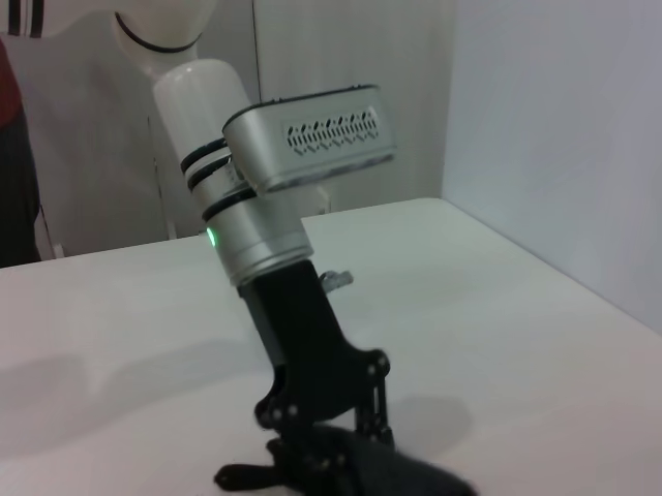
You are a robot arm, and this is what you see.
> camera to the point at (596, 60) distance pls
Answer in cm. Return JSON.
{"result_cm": 58.4}
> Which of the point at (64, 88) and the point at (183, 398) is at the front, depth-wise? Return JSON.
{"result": "point at (183, 398)"}
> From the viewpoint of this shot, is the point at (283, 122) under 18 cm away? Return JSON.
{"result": false}
